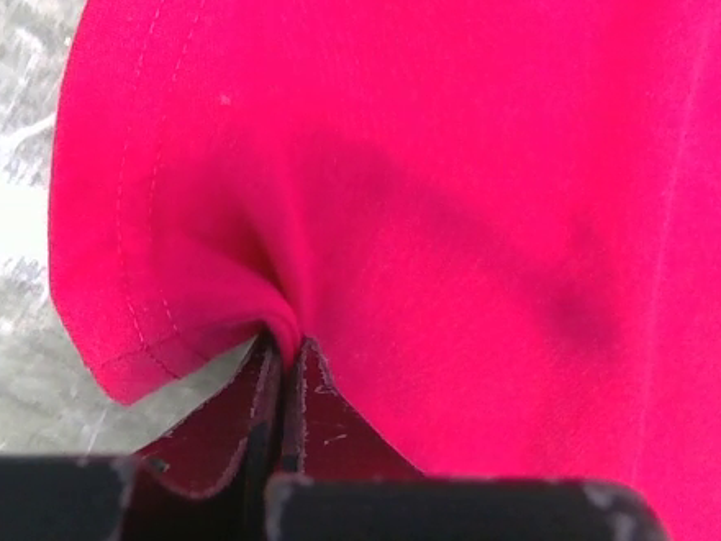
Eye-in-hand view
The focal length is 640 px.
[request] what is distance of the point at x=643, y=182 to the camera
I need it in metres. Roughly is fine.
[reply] 0.16
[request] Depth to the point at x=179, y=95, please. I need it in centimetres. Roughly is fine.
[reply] 13
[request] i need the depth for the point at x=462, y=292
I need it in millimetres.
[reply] 157
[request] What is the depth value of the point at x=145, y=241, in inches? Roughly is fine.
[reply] 5
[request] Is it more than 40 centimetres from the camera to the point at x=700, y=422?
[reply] no
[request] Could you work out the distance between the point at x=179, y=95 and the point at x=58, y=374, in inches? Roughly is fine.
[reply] 3
